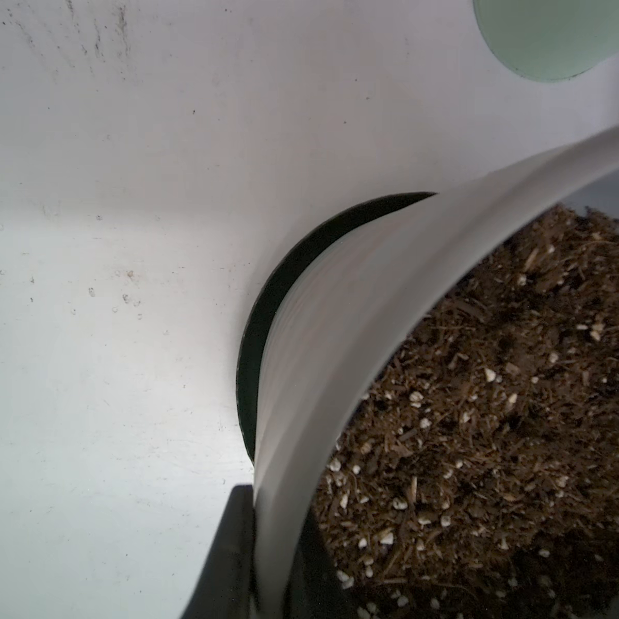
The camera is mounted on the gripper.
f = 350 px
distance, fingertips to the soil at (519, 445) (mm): 141
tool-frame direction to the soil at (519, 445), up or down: down
